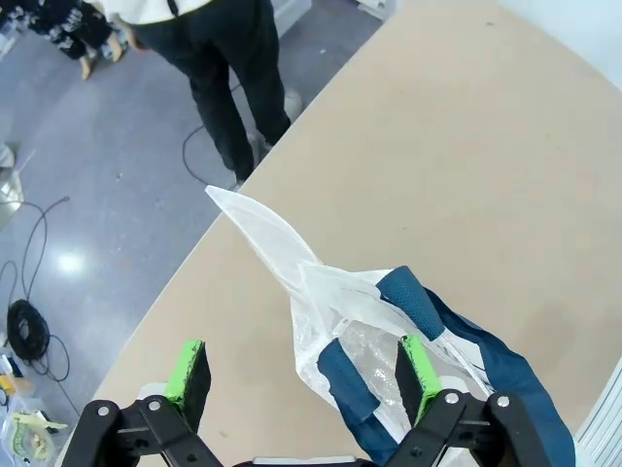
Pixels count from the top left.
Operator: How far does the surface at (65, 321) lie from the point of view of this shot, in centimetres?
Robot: 143.8cm
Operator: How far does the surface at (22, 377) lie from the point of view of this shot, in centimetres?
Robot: 138.6cm
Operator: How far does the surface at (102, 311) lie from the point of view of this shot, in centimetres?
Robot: 141.1cm
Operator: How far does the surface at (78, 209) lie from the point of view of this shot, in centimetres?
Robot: 153.7cm
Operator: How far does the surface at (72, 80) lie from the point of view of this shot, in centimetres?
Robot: 176.8cm
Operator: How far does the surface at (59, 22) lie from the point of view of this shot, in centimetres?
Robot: 132.8cm
